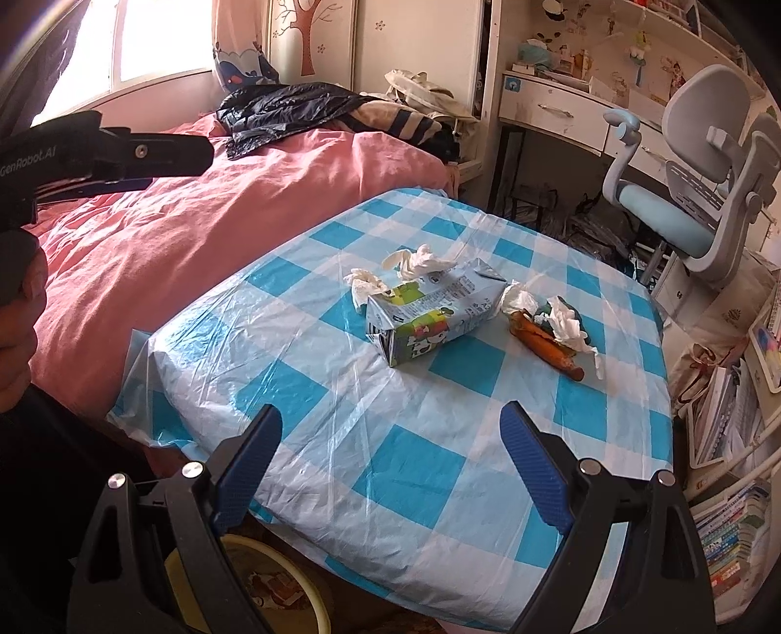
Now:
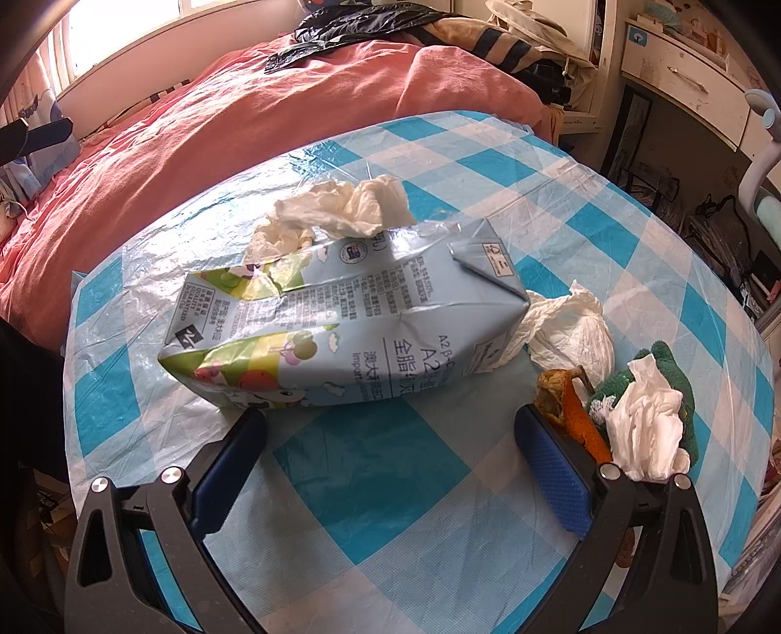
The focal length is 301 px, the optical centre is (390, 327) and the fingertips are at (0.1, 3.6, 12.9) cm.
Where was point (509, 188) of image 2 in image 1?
[457, 240]
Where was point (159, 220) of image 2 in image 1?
[228, 282]
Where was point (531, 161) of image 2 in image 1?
[460, 220]
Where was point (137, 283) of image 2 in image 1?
[250, 323]
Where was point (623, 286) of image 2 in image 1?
[531, 275]
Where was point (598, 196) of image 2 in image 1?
[504, 233]
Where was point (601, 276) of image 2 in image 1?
[518, 274]
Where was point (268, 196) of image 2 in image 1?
[322, 261]
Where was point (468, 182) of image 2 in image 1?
[434, 241]
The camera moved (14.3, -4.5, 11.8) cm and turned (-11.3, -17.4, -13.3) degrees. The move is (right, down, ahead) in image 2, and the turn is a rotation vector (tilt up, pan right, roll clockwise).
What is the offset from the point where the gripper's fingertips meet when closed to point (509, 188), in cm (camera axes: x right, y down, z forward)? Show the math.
Same point in image 1: (457, 240)
Lens distortion: too large to triangulate
Estimated depth ≈ 20.0 cm
Right of the camera ≈ 9.2 cm
Down from the camera ≈ -10.7 cm
Offset = (right, down, depth) − fingertips = (9.2, -10.7, 20.0) − (0.1, 3.6, 12.9) = (9.1, -14.3, 7.1) cm
Between the fingers? no
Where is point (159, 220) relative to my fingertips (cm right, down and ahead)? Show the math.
Same point in image 1: (228, 282)
Lens distortion: too large to triangulate
Estimated depth ≈ 19.8 cm
Right of the camera ≈ -20.7 cm
Down from the camera ≈ -9.6 cm
Offset = (right, down, depth) − fingertips = (-20.7, -9.6, 19.8) − (0.1, 3.6, 12.9) = (-20.8, -13.2, 6.9) cm
Between the fingers? no
